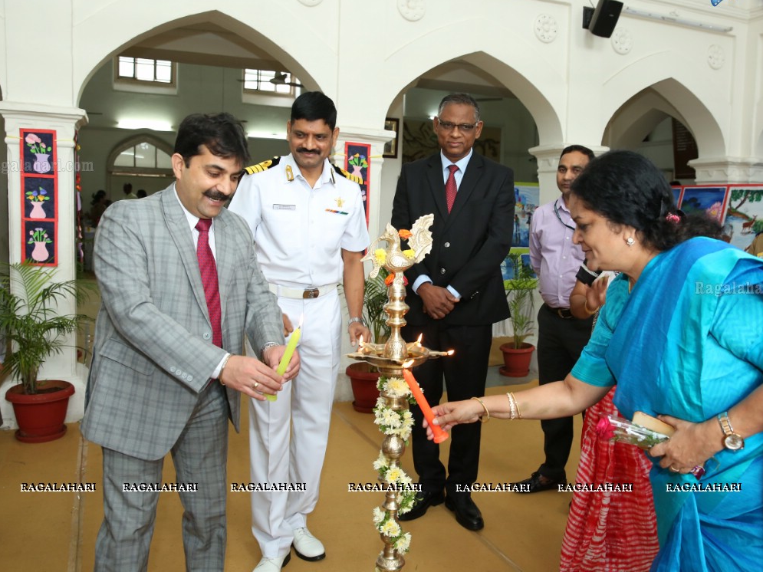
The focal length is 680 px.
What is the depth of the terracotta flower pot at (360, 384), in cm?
528.9
